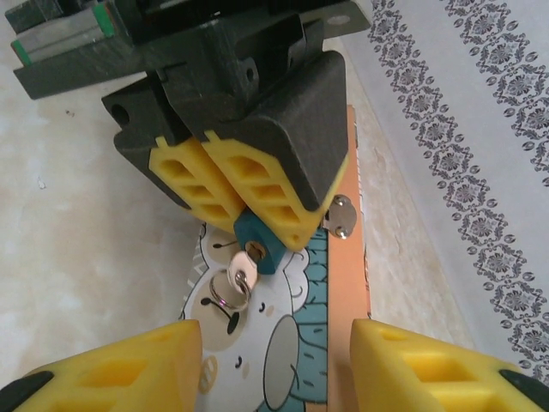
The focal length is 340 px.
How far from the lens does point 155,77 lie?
8.6 cm

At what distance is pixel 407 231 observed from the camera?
50.9 cm

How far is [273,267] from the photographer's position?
12.8cm

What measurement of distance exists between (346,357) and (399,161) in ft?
1.88

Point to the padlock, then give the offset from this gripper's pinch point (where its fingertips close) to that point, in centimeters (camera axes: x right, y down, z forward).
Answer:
(257, 245), offset (-0.7, -2.3, 2.7)

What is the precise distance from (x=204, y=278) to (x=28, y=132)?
0.15 meters

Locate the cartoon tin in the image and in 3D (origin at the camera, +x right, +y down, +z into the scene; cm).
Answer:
(343, 300), at (2.5, 3.3, 12.3)

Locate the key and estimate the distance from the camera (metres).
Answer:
(233, 275), 0.121 metres

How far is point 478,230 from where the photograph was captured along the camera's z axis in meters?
0.54

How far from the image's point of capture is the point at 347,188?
15.1 cm

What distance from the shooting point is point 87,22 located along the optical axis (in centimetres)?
7.4

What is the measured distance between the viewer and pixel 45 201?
0.628 feet

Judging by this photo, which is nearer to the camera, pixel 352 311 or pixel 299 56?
pixel 299 56

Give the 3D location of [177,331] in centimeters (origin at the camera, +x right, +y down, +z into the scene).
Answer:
(-2.3, 2.9, 8.1)

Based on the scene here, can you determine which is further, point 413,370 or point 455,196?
point 455,196

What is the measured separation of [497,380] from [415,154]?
1.988ft

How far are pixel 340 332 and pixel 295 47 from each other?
92 mm

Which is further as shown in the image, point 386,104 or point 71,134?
point 386,104

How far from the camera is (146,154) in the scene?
0.10 meters

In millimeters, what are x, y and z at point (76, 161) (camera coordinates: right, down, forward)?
(-126, -30, 213)
